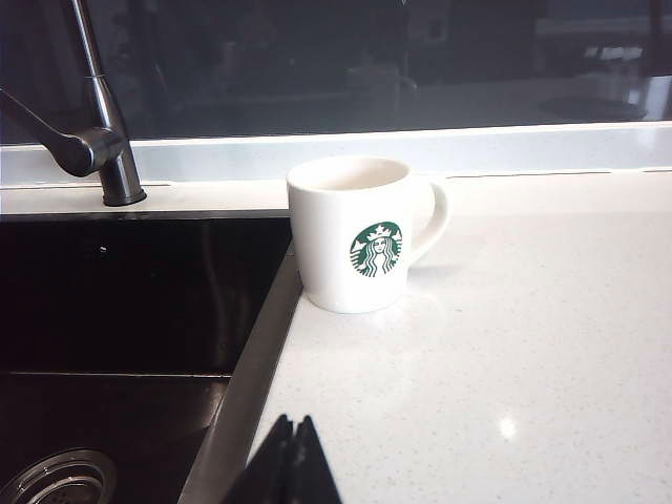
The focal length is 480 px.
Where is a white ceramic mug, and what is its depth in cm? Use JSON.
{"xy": [351, 205], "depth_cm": 28.8}
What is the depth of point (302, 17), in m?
0.54
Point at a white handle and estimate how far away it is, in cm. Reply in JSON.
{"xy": [439, 219], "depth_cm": 36.0}
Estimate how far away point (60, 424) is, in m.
0.50
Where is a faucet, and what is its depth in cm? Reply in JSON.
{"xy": [99, 149], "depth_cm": 50.3}
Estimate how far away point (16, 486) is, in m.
0.42
